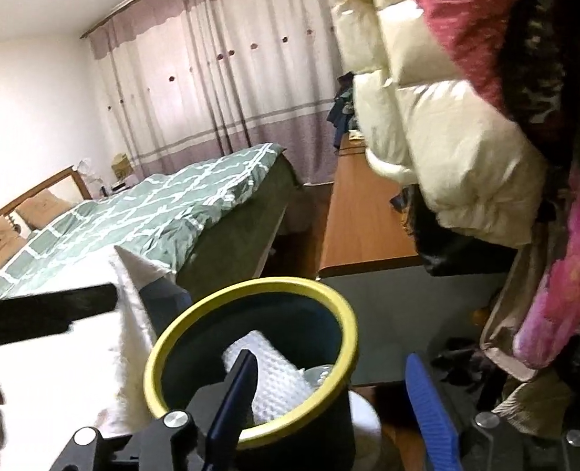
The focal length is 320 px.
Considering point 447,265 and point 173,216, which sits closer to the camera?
point 447,265

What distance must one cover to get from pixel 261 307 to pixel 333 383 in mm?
194

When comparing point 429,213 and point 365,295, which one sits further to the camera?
point 365,295

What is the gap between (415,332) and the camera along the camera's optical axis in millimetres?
671

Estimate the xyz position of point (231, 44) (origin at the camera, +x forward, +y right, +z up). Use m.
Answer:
(2.647, -0.594, 1.813)

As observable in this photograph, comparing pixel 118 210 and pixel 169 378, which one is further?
pixel 118 210

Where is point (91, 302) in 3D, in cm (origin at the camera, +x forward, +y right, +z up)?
(16.1, -11.7, -3.4)

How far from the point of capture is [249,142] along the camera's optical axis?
3.015 meters

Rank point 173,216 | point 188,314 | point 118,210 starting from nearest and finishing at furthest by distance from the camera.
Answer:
point 188,314, point 173,216, point 118,210

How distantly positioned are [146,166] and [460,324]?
3440mm

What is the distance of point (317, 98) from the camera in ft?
8.980

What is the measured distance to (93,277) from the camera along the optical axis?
1.469 feet

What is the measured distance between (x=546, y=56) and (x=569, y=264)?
0.129 meters

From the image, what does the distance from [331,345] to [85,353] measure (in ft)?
0.970

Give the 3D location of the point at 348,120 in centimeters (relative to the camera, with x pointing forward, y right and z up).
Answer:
(210.1, 37.7, 79.8)

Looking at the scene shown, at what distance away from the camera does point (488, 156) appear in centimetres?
18.7

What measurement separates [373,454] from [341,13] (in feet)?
1.901

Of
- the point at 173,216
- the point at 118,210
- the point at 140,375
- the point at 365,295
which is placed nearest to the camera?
the point at 140,375

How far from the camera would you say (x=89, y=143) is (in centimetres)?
299.3

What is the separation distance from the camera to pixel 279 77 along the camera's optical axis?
2724 mm

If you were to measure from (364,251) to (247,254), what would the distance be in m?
0.818

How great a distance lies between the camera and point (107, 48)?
2.762 m

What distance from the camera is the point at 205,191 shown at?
1524 mm
